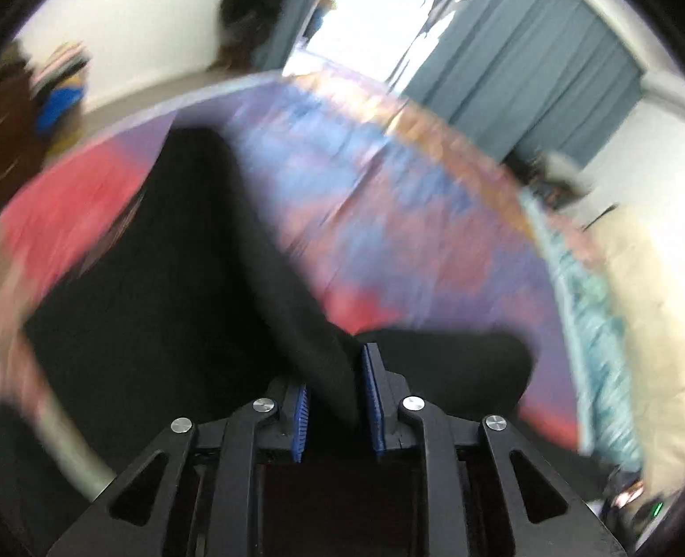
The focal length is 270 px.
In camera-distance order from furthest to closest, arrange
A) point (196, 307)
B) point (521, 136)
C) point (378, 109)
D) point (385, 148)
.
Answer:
point (521, 136) > point (378, 109) > point (385, 148) > point (196, 307)

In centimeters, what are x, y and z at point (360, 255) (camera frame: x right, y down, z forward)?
(2.8, -3.6, 41.7)

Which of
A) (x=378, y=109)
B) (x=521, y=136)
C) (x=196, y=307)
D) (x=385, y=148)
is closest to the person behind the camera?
(x=196, y=307)

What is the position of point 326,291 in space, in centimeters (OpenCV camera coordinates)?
(-2.1, 1.7, 34.9)

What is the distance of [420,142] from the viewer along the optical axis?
93.6 cm

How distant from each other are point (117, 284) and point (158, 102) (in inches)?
78.68

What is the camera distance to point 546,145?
6.390 ft

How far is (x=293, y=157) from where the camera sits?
0.49m

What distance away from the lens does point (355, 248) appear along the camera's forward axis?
1.381ft

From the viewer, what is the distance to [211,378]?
0.17 m

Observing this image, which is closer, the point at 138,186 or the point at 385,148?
the point at 138,186

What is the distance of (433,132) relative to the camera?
3.862ft

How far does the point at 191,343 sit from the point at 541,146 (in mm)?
3147

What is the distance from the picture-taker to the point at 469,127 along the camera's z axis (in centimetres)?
205.9

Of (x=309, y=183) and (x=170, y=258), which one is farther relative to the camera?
(x=309, y=183)

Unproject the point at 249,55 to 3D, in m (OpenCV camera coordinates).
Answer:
(-0.960, -2.378, 2.034)

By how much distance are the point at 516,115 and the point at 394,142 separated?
6.584 feet

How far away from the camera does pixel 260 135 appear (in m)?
0.49

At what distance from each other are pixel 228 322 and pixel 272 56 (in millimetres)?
3201

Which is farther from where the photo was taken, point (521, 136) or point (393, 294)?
point (521, 136)

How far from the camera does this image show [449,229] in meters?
0.61

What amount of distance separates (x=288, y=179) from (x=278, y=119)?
252 mm

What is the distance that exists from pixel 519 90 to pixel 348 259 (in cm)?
257.2
